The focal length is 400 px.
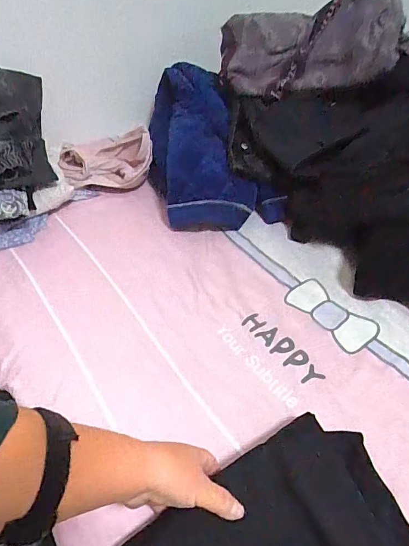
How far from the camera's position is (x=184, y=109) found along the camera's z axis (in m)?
0.896

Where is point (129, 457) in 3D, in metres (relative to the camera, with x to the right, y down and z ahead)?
(-0.061, 0.149, 0.324)

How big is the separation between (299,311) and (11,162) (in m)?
0.548

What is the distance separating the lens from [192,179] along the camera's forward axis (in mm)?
787

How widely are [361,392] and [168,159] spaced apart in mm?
568

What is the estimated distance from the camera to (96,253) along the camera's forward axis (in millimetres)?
722

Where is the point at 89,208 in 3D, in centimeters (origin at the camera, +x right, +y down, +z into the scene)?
(-23.6, -13.1, 82.2)

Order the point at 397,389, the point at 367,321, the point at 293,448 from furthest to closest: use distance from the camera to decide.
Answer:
the point at 367,321, the point at 397,389, the point at 293,448

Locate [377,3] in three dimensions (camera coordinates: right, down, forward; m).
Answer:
(0.282, -0.441, 0.671)

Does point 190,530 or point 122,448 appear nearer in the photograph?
point 122,448

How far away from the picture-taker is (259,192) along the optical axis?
2.600ft

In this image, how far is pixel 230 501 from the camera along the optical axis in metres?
0.368

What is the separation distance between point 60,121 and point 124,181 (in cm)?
37.1

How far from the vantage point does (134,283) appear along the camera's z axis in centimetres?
67.0

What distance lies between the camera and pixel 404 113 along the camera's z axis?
0.659m

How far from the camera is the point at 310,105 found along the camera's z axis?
2.503 ft

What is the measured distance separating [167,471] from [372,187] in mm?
549

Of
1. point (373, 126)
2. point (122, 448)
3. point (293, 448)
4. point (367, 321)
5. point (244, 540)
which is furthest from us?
point (373, 126)

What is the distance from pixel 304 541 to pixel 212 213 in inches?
20.18

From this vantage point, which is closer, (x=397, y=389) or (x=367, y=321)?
(x=397, y=389)

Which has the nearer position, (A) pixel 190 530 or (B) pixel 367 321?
(A) pixel 190 530

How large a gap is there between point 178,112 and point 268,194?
0.957 feet

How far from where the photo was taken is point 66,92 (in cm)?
93.9
